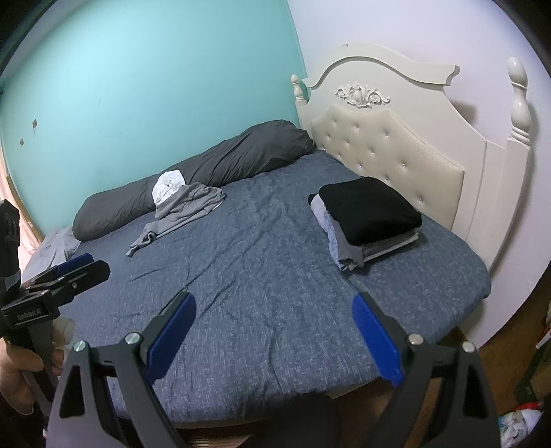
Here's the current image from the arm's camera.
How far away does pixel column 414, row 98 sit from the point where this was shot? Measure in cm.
45.0
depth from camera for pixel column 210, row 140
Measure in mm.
1329
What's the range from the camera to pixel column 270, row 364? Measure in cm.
39.6
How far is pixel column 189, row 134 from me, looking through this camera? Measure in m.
1.269
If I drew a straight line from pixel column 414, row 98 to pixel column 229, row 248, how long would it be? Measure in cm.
84.2
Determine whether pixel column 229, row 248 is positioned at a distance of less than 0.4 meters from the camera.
No.
